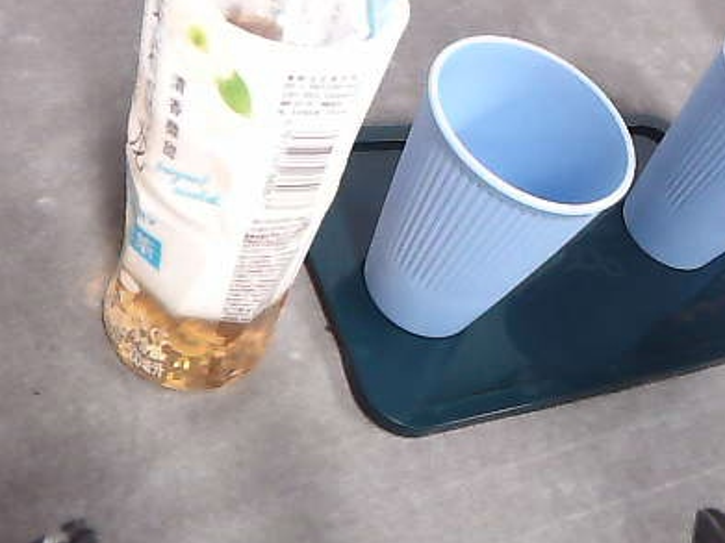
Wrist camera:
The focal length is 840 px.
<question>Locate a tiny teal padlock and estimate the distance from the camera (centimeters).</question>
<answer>The camera can't see the tiny teal padlock from here.</answer>
<question>At which pixel can you see the tray, and how far away, in centimeters?</question>
<answer>(570, 338), 42.2 centimeters</answer>
